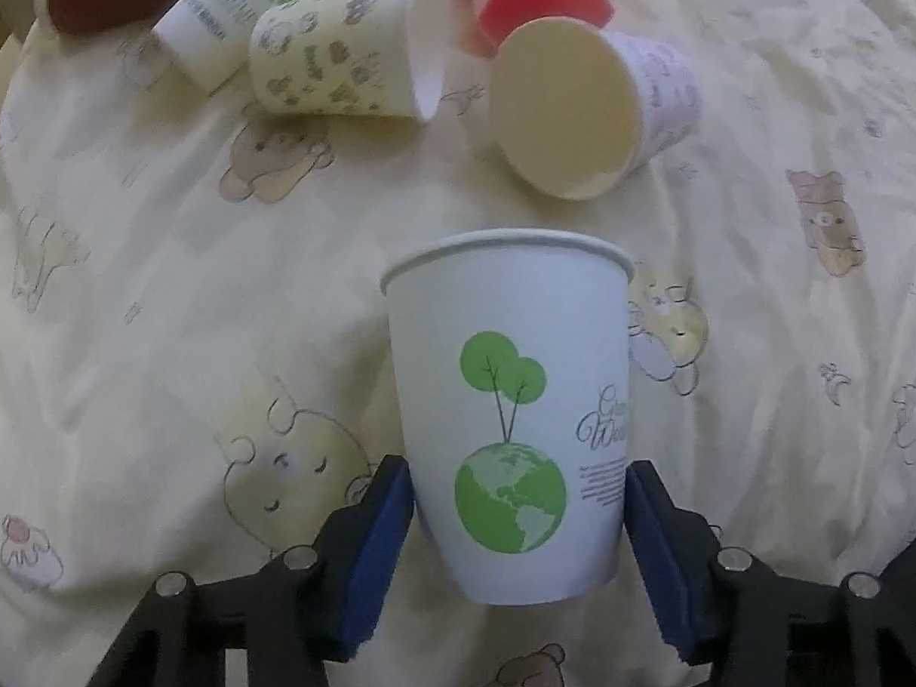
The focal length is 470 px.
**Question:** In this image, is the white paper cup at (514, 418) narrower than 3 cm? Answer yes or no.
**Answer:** No

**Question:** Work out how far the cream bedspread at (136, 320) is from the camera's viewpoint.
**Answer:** 13.0 cm

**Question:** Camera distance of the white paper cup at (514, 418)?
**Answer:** 9.3 cm

